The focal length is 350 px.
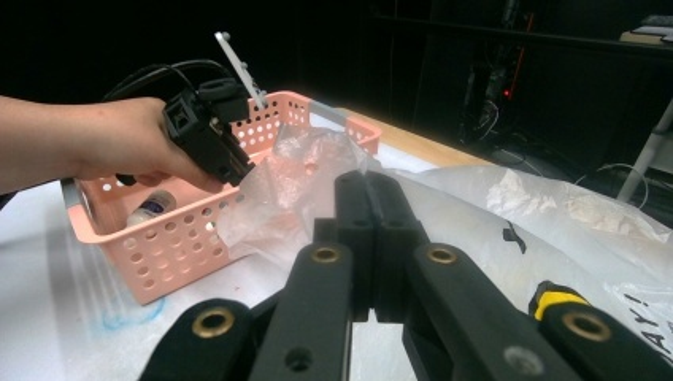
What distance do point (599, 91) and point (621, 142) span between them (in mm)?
233

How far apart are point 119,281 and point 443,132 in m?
1.61

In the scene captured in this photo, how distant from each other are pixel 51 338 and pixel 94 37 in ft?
3.02

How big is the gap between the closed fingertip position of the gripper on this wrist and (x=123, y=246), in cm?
21.9

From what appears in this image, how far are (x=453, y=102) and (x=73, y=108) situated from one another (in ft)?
5.23

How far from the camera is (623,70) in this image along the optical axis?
1350 millimetres

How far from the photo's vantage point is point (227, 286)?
304 mm

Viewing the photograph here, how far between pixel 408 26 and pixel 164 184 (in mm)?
1099

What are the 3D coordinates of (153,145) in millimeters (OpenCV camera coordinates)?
(-158, -39, 297)

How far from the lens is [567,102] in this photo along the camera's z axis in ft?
5.25

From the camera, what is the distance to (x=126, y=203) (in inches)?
16.17

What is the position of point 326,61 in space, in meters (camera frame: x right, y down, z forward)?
(-0.043, -0.576, 1.541)

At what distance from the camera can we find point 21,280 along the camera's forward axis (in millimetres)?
316

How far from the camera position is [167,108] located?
0.995 feet

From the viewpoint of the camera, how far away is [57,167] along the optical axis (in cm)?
27.5

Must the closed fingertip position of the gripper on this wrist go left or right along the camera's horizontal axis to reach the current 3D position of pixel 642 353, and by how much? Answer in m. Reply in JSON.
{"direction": "right", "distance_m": 0.036}

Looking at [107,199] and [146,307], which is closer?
[146,307]

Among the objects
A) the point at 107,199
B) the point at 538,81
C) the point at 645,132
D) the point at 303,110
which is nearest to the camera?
the point at 107,199

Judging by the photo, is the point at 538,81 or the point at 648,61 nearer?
the point at 648,61

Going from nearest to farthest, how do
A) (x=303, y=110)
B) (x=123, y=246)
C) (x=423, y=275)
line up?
(x=423, y=275)
(x=123, y=246)
(x=303, y=110)

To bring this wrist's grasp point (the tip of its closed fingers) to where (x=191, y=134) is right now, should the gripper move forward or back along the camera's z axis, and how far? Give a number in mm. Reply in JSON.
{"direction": "forward", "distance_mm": 186}

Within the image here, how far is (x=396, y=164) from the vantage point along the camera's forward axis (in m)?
0.51

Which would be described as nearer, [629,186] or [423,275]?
[423,275]

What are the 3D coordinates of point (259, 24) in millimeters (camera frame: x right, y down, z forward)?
(-278, -602, 1250)

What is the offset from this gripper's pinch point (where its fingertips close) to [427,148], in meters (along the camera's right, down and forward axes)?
(0.138, -0.073, 0.441)

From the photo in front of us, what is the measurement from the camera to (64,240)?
36.0 centimetres

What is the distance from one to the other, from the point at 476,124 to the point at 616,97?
0.62 metres
